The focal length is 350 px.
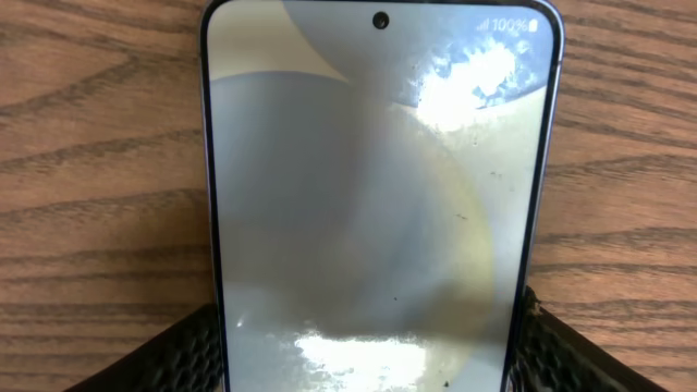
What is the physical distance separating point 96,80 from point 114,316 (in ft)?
0.203

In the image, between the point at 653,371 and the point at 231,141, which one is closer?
the point at 231,141

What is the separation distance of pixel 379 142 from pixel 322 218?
0.021 metres

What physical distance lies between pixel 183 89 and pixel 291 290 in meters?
0.053

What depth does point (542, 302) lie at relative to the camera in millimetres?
95

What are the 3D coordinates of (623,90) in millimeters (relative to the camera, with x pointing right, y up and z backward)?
(64, 25, -81)

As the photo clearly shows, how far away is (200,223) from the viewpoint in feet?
0.293

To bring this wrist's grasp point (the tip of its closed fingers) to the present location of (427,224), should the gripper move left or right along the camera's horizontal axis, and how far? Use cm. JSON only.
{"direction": "right", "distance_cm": 1.9}

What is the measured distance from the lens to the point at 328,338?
89 mm

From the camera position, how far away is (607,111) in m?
0.082

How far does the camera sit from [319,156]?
77 mm

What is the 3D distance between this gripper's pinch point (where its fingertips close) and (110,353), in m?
0.067

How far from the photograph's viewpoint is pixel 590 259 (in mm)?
92

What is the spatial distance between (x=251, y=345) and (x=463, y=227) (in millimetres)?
60

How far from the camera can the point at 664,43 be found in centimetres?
7.9

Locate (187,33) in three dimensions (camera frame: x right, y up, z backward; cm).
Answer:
(-3.6, 3.7, -7.8)

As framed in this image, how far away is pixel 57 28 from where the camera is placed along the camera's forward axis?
0.078 metres

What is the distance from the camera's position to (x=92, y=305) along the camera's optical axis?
0.095m

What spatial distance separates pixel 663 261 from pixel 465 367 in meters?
0.059

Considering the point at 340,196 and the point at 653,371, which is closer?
the point at 340,196

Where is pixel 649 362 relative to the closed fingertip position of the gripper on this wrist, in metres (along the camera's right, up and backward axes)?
(0.086, -0.013, -0.005)

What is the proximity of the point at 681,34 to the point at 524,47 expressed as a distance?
0.038m

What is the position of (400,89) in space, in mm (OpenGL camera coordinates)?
(11, 22, -74)
